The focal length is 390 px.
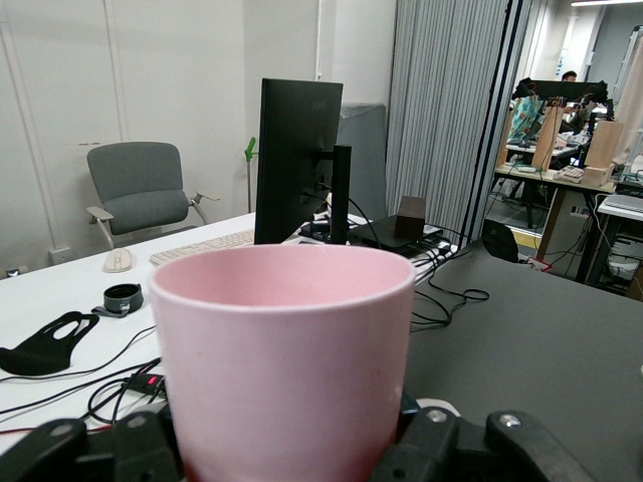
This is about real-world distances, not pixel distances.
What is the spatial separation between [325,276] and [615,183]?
266.7cm

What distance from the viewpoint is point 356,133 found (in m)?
2.31

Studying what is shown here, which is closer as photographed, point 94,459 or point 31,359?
point 94,459

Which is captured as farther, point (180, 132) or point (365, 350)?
point (180, 132)

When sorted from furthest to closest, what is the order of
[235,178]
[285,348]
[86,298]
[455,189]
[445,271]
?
[235,178] > [455,189] > [445,271] > [86,298] > [285,348]

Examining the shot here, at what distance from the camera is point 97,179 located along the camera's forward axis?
184.4 centimetres

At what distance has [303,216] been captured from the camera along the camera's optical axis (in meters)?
0.93

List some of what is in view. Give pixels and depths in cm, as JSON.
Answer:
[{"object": "pink cup", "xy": [287, 360], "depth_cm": 7.5}]

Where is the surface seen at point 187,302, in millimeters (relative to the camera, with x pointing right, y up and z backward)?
(-27, -11, -76)

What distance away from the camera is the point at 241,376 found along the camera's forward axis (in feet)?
0.25

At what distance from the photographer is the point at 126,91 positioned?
1982mm

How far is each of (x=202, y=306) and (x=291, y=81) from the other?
0.70 metres

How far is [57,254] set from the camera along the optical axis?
192.4cm

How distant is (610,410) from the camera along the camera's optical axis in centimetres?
62.1

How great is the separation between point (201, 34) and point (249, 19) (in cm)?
32.4

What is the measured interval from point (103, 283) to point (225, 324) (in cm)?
97.6

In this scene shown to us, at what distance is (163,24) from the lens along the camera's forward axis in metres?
2.03

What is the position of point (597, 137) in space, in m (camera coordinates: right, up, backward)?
(1.574, 0.626, -2.228)
